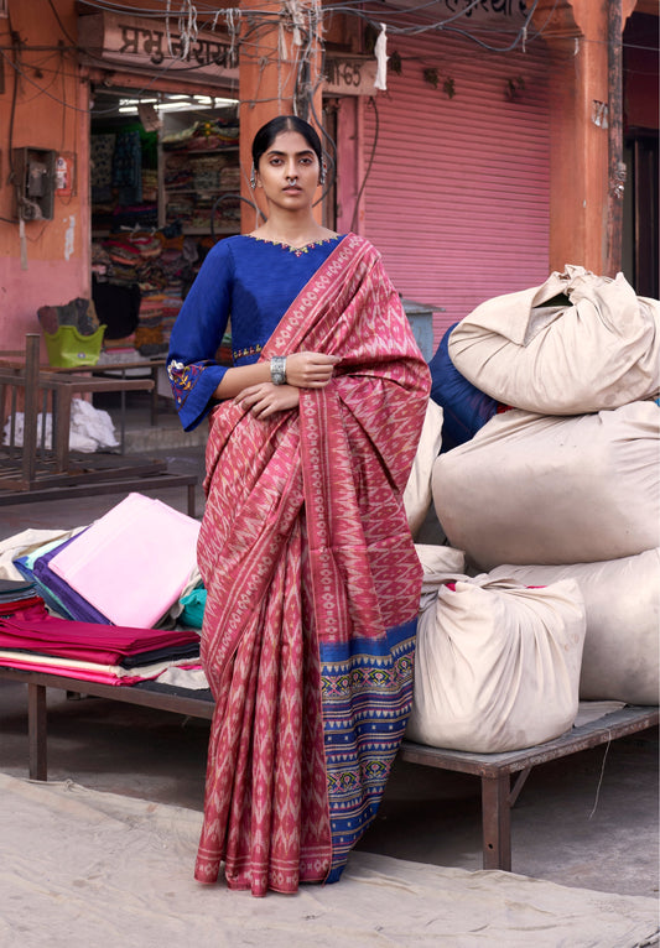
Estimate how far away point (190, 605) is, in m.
4.145
